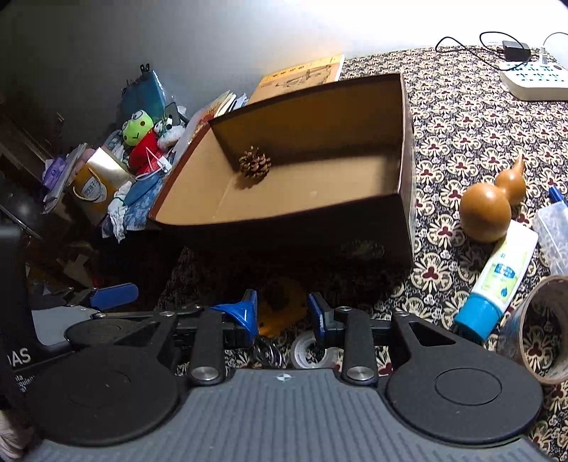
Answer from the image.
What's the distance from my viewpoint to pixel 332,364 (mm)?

214mm.

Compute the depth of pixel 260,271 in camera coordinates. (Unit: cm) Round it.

32cm.

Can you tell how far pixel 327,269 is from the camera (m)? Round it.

0.28m.

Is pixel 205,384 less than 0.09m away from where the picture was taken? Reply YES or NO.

YES.

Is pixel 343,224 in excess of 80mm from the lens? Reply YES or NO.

YES.

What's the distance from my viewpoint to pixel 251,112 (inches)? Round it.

14in.

